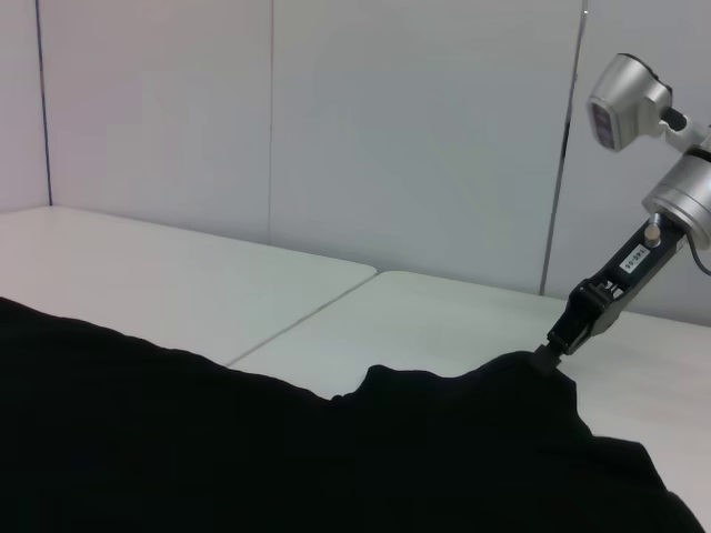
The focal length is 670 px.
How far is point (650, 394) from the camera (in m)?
0.576
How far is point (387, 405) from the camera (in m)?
0.504
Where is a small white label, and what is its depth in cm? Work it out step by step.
Location: (636, 258)
Edges: (624, 269), (645, 248)
Span in the image = √((645 − 624)² + (269 − 248)²) = 30 px
Actual span ≈ 2.2 cm
Depth = focal length × actual span ÷ span in the image = 670 × 2.2 ÷ 30 = 49.1 cm
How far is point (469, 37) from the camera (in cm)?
79.5
